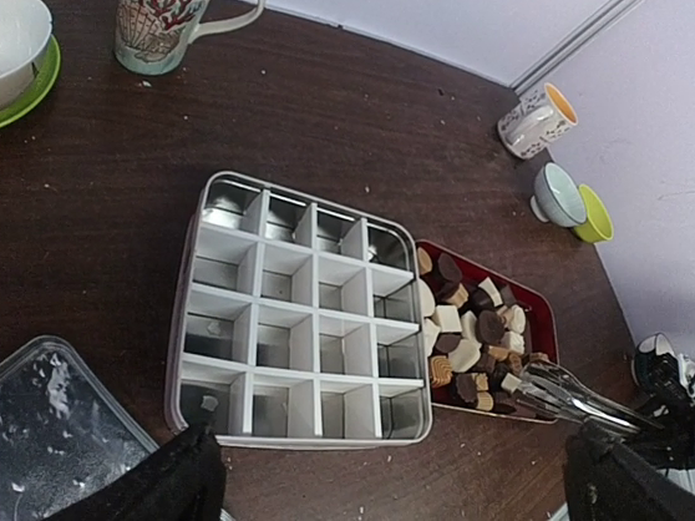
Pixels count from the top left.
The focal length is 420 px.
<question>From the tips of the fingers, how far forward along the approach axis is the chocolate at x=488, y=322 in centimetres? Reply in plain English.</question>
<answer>Still 27.6 centimetres.</answer>
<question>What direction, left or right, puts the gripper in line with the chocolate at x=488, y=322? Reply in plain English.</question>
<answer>Right, that's it.</answer>
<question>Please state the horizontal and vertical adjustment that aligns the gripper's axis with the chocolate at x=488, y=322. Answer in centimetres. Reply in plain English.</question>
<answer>You'd move 9.5 centimetres to the right and 16.4 centimetres down.</answer>
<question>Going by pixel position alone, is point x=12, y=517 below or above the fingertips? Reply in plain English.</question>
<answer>In the photo, point x=12, y=517 is below the fingertips.</answer>
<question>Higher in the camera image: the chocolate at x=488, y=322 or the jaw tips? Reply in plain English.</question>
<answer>The chocolate at x=488, y=322 is higher in the camera image.</answer>
